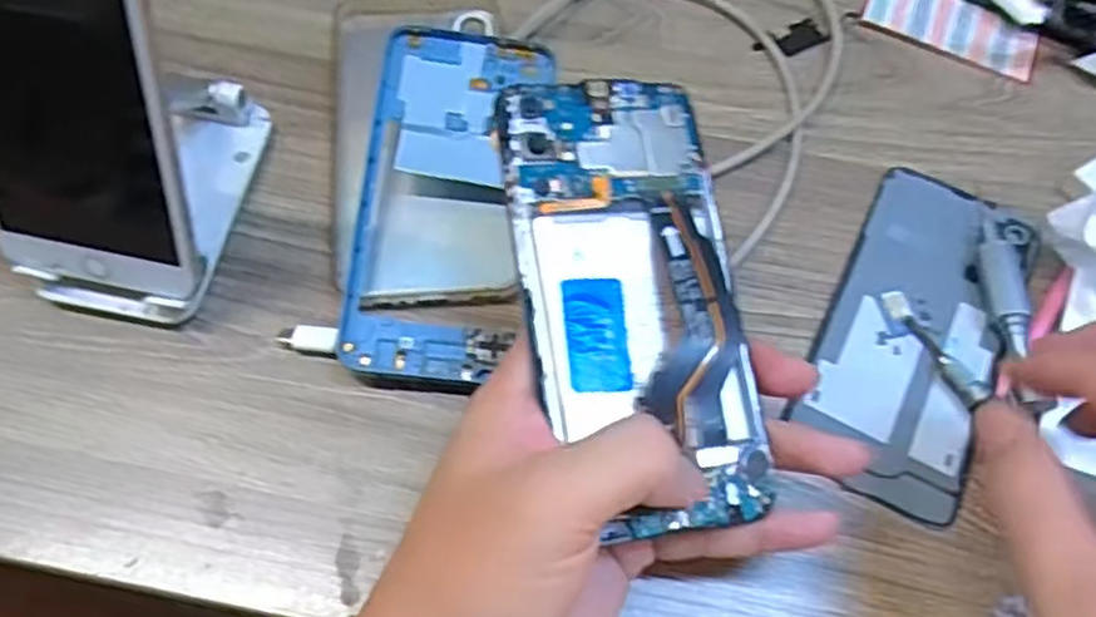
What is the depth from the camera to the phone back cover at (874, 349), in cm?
35.1
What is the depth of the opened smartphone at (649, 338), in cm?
27.3
